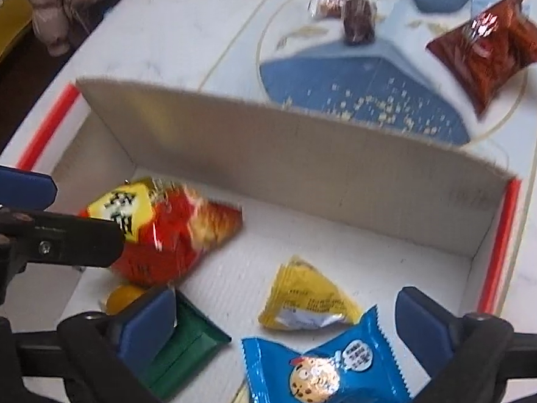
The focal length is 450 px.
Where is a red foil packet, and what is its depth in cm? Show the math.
Location: (169, 225)
Edge pixels: (140, 179), (192, 265)
Apparent size = √((192 − 140)² + (265 − 179)²) = 100 px
True size ≈ 6.5 cm
Depth = focal length × true size ÷ apparent size = 450 × 6.5 ÷ 100 = 29.2 cm
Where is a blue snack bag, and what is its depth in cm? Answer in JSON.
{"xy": [352, 370], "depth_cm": 22.9}
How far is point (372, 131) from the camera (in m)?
0.217
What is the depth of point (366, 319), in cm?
25.6
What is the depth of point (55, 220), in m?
0.140
